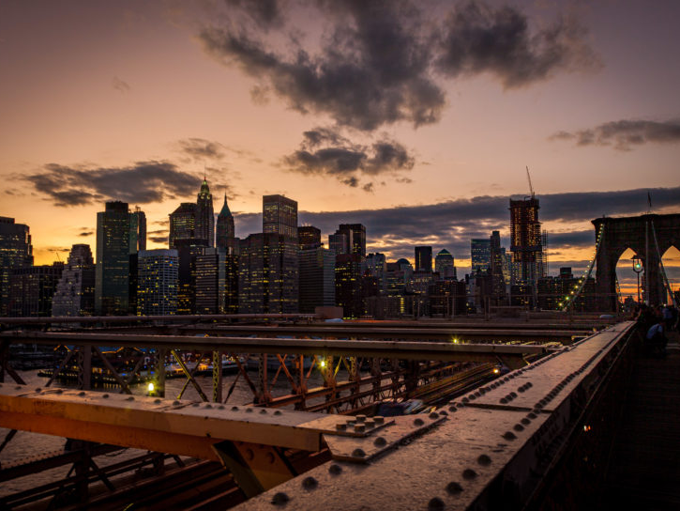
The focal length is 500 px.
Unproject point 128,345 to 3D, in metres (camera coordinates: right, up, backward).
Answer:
(-4.44, -1.89, -10.42)

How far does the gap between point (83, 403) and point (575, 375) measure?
4023mm

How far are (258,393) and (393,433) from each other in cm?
1103

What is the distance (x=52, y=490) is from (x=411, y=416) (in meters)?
11.0

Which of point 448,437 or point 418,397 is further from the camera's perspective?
point 418,397

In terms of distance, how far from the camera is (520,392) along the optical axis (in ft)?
11.6

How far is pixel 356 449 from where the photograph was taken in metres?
2.22

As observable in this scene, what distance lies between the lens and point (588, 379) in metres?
4.27

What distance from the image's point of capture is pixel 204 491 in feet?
42.9

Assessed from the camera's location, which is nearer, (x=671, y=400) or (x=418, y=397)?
(x=671, y=400)

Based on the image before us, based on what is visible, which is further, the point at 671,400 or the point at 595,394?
the point at 671,400

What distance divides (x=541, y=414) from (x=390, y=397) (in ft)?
73.8

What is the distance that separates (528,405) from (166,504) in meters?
12.5

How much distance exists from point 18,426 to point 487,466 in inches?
168

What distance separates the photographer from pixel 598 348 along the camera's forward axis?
22.3ft

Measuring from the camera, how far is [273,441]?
3.07 metres

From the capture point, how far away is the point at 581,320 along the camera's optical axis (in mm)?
30231

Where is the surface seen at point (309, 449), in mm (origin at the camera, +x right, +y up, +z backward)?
(-173, -1117, -2873)

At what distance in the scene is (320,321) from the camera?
24234 mm

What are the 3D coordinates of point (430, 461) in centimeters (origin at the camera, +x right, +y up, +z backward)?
(37, -85, -207)

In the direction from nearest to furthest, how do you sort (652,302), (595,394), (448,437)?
(448,437)
(595,394)
(652,302)

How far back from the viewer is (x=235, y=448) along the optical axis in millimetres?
3377

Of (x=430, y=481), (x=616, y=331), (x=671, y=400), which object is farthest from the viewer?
(x=616, y=331)
